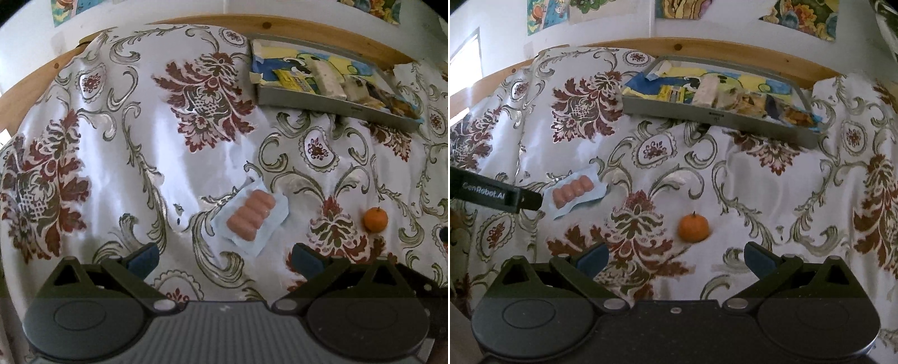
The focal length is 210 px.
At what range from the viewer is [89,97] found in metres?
0.226

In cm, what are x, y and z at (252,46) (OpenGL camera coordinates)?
(5.9, 32.8, -37.3)

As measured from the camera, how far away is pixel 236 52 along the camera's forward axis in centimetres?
31.6

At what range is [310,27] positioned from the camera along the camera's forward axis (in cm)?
34.7

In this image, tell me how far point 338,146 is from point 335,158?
3.5 cm

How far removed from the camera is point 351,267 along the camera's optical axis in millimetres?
81

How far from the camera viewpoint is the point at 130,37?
253mm

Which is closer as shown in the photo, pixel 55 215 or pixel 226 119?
pixel 55 215

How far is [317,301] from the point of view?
57 millimetres

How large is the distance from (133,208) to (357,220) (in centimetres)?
28.6

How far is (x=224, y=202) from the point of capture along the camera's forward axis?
0.243 m

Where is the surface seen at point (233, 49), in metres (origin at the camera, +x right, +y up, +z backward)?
(0.014, 0.269, -0.314)

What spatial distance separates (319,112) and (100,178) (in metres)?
0.338

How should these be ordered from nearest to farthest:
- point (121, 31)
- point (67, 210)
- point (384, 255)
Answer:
point (67, 210), point (384, 255), point (121, 31)

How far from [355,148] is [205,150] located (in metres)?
0.223

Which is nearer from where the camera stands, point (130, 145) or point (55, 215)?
point (55, 215)

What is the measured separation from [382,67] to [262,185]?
54.0cm

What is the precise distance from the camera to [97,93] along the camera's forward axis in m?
0.233

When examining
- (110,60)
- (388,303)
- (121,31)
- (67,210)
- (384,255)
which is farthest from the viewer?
(121,31)

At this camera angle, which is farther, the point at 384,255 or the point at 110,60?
the point at 110,60

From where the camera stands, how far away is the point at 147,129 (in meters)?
0.224

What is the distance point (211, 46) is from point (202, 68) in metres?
0.065

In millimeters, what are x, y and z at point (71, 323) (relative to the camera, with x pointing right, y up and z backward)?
(-46, -38, -40)
